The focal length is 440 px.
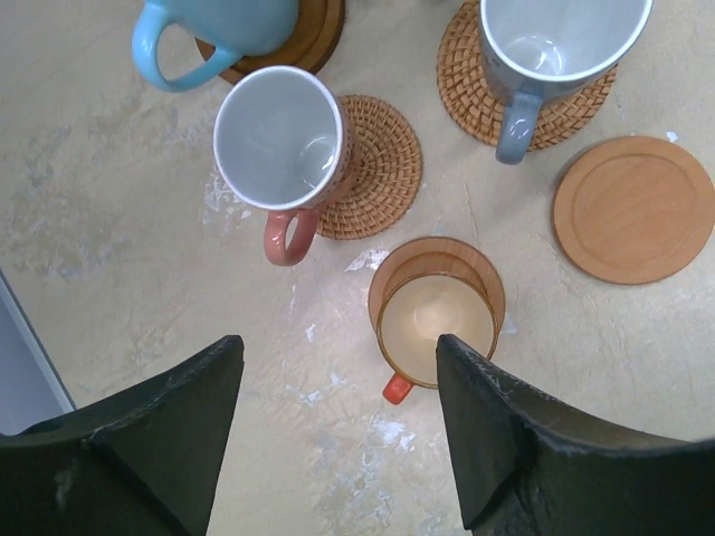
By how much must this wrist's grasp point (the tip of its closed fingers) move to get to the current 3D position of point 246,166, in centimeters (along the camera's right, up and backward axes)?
(-5.5, 8.2, -8.7)

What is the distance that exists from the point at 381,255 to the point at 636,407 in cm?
19.1

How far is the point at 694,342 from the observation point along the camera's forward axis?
265 millimetres

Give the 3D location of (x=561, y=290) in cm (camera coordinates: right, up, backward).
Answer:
(12.8, -1.2, -27.9)

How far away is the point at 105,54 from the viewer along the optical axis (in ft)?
1.10

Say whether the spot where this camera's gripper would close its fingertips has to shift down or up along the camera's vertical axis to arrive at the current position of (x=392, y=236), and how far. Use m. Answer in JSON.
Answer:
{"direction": "up", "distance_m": 0.049}

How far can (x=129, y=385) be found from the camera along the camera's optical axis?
13.84 inches

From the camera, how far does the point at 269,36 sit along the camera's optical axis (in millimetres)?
272

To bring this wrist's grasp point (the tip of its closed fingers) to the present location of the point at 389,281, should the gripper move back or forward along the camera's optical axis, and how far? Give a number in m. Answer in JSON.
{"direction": "forward", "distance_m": 0.146}

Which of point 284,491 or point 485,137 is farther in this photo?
point 284,491

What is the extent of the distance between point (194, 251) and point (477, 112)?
0.740ft

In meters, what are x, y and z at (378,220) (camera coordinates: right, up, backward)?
(0.010, 0.034, -0.293)

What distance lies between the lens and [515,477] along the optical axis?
76 mm

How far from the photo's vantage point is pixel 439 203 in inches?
11.44

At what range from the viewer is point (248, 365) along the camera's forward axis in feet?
1.08

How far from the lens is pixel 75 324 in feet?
1.18

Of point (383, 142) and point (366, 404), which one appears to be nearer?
point (383, 142)

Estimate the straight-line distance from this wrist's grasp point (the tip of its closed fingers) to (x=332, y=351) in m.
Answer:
0.17

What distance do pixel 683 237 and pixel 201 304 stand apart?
0.33 m

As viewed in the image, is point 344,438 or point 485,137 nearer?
point 485,137

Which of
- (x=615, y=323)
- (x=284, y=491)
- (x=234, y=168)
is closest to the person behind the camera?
(x=234, y=168)

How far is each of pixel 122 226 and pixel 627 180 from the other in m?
0.36

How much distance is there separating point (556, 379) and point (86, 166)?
0.39 metres

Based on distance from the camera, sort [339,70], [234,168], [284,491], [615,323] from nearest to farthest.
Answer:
[234,168] < [615,323] < [339,70] < [284,491]

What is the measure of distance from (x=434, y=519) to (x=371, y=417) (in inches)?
3.36

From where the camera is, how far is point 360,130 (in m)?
0.29

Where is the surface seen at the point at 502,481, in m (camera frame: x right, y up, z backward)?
(0.027, -0.040, -0.083)
